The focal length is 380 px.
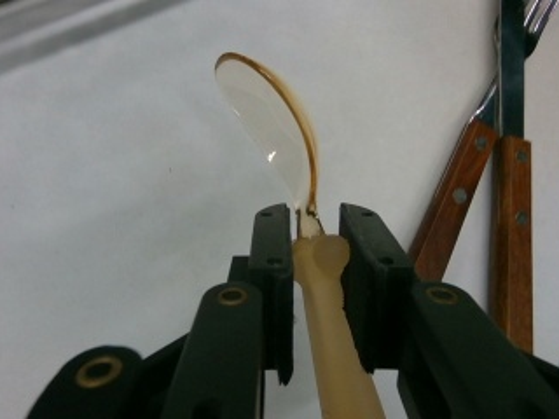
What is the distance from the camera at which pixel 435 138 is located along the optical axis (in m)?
0.17

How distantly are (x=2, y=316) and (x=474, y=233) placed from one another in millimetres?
186

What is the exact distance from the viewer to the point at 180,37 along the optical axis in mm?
160

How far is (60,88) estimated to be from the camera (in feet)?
0.49

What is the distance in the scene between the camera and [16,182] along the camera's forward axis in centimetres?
14.0

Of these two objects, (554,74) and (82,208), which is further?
(554,74)

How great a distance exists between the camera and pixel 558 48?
190 millimetres

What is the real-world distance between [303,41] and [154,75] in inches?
2.61

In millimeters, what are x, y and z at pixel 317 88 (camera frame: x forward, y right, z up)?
(166, 17, 53)

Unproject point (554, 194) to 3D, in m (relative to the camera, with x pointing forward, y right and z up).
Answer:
(0.174, 0.128, 0.007)

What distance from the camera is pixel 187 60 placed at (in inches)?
6.26

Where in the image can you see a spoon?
[276, 131]

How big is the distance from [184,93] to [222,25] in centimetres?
3.6

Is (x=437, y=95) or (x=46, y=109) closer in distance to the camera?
(x=46, y=109)

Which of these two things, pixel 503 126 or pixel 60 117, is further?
pixel 503 126

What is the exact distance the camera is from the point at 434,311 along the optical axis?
66mm

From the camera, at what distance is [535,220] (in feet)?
0.56

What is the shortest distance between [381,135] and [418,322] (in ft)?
0.38
